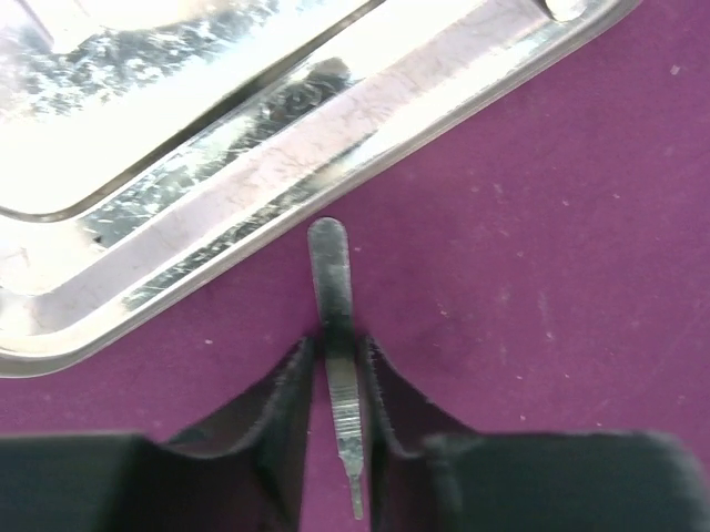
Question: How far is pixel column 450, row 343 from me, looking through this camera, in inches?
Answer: 5.9 inches

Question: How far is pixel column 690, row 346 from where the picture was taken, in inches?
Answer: 6.2 inches

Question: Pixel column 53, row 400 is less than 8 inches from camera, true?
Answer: Yes

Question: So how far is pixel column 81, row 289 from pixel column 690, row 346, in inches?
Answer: 8.3 inches

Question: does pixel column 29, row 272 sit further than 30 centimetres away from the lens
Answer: No

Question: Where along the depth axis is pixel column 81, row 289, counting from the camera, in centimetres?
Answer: 13.4 centimetres

